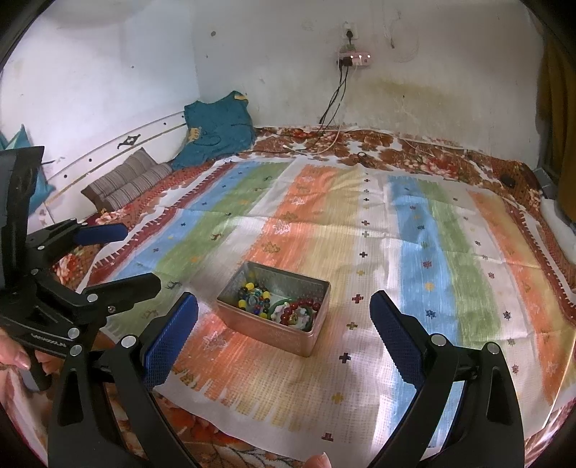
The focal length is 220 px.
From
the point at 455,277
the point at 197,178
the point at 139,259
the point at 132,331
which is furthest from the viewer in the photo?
the point at 197,178

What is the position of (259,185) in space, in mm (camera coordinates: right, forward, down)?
(-92, 700, -163)

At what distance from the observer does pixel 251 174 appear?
2.568 ft

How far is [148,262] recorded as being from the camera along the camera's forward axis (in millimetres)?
435

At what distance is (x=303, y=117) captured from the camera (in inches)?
42.74

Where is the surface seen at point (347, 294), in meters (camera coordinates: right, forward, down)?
(0.102, 0.357, 0.100)

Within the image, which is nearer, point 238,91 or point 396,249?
point 396,249

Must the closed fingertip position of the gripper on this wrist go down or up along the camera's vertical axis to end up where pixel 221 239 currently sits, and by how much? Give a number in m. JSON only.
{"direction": "up", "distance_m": 0.028}

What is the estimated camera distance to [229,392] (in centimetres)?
21.9

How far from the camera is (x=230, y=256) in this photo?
44.3 centimetres

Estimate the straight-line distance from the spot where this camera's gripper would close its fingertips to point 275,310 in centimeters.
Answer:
23.0

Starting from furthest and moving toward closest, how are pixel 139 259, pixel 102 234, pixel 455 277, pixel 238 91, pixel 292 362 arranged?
pixel 238 91 > pixel 139 259 > pixel 455 277 > pixel 292 362 > pixel 102 234

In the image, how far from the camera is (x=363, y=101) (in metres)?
0.910

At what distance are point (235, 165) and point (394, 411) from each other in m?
0.928

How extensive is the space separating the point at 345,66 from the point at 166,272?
110.9 centimetres

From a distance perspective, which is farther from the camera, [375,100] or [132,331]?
[375,100]

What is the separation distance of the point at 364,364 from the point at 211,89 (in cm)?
154.2

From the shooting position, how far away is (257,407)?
0.205 meters

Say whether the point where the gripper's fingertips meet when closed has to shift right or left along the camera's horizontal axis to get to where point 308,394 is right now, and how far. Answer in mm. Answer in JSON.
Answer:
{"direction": "right", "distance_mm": 25}

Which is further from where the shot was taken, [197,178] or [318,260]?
[197,178]

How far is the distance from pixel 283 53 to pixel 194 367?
51.38 inches

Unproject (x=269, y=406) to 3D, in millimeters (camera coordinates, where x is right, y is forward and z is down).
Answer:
(-21, 208, 206)

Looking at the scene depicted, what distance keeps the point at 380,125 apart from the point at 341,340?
1049 mm

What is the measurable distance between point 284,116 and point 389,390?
126.3 centimetres

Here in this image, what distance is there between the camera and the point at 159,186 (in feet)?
2.583

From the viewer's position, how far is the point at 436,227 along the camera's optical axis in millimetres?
475

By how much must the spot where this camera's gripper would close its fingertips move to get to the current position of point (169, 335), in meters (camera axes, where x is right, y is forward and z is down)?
(-0.051, -0.053, 0.005)
